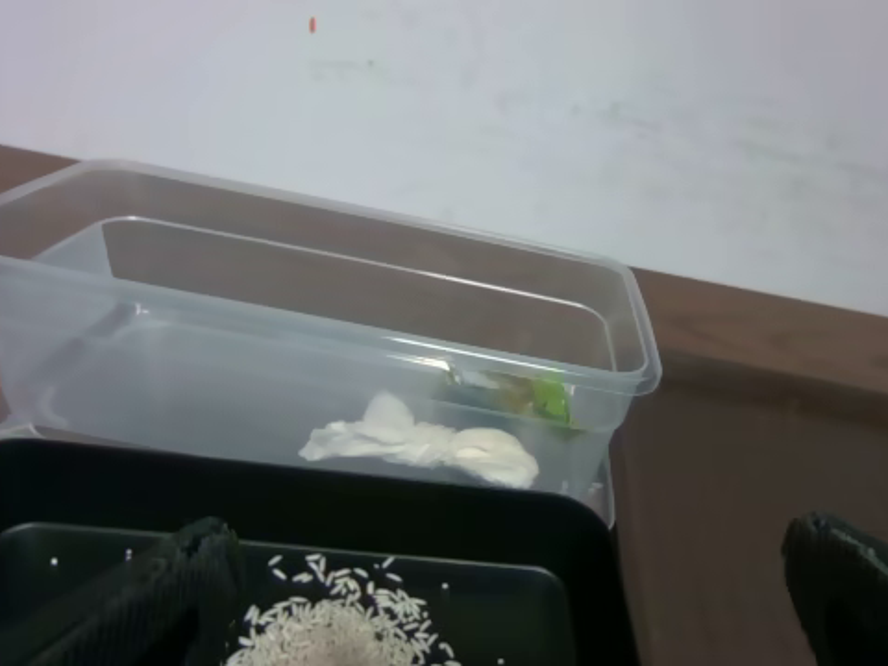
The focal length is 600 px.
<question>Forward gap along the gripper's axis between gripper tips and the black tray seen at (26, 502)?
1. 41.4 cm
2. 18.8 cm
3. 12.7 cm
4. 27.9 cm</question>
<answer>3</answer>
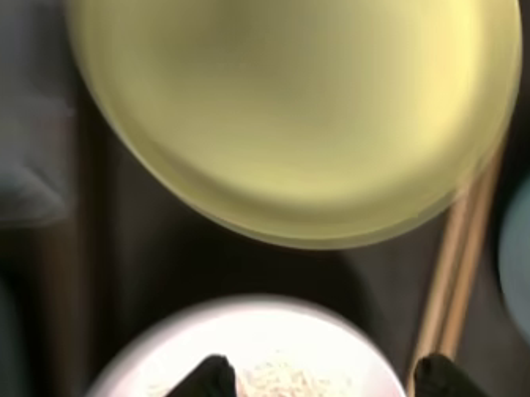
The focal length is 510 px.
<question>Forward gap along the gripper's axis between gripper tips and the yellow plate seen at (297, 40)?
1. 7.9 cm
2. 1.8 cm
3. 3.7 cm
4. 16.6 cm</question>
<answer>4</answer>
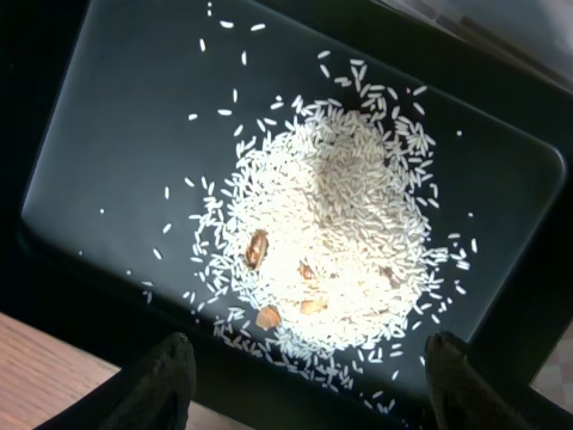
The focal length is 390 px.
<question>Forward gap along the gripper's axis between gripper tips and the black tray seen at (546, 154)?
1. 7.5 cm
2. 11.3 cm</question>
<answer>2</answer>
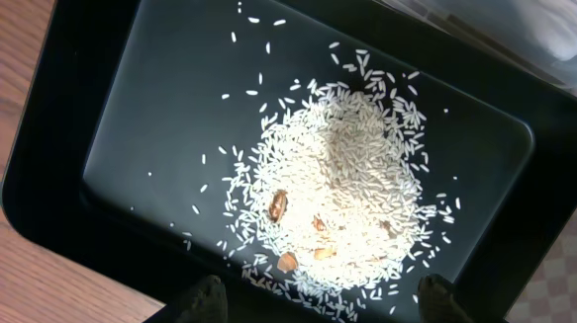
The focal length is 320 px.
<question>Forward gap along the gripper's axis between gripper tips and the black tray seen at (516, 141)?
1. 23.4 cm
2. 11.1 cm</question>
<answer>2</answer>
